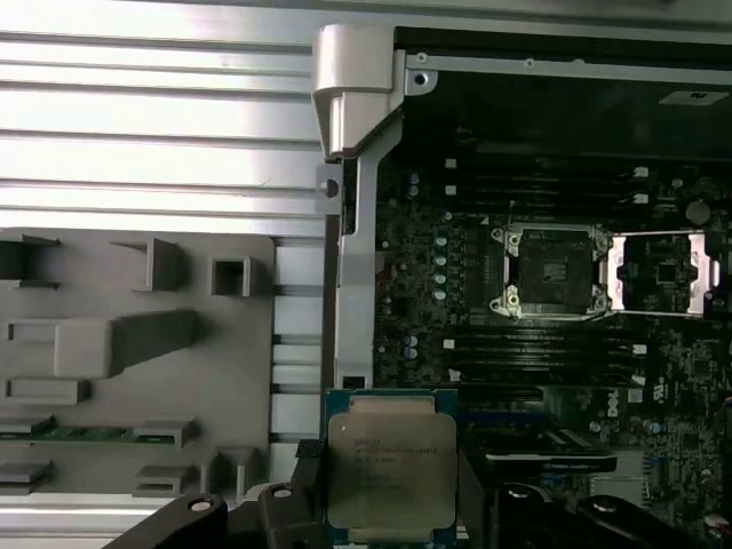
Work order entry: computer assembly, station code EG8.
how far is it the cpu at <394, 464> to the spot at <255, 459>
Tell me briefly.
roughly 24.2 cm

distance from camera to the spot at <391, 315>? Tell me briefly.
Around 34.9 cm.

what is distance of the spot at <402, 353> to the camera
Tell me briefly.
Somewhere near 35.0 cm.

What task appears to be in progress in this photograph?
A robotic gripper appears to be installing a processor in a computer motherboard.

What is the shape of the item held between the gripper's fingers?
Roughly rectangular and flat

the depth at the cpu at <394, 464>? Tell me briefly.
Looks like 14.9 cm.

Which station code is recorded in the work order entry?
The recorded station code is EG8.

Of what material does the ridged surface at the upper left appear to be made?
It appears to be made of metal, possibly aluminium.

